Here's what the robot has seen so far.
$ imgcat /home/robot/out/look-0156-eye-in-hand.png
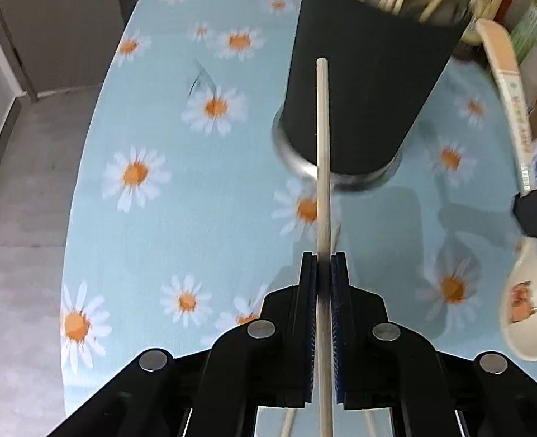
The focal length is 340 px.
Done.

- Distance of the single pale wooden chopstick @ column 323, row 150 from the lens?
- Approximately 5.3 inches
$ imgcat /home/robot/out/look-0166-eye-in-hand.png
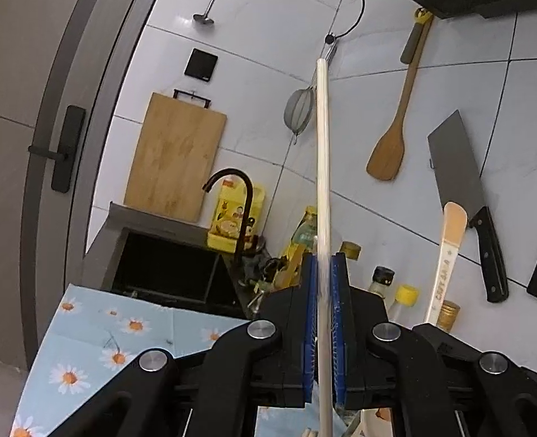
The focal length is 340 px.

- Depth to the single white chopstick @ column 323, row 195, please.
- Approximately 5.2 inches
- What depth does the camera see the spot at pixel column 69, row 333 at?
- Approximately 18.9 inches
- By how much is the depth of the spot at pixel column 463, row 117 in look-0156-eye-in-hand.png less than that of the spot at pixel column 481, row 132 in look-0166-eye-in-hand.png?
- 3.6 inches
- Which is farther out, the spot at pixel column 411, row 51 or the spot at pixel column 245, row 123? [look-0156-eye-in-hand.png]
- The spot at pixel column 245, row 123
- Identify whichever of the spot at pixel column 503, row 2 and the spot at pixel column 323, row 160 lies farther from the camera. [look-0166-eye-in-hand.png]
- The spot at pixel column 503, row 2
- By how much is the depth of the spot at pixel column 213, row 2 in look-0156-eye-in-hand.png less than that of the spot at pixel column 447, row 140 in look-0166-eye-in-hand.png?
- 2.7 inches
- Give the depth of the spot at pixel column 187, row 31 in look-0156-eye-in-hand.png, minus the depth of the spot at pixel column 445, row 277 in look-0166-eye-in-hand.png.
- 7.3 inches
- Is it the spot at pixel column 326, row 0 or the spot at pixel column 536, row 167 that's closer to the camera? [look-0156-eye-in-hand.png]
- The spot at pixel column 326, row 0
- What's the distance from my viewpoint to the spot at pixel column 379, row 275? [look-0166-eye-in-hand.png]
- Approximately 19.8 inches
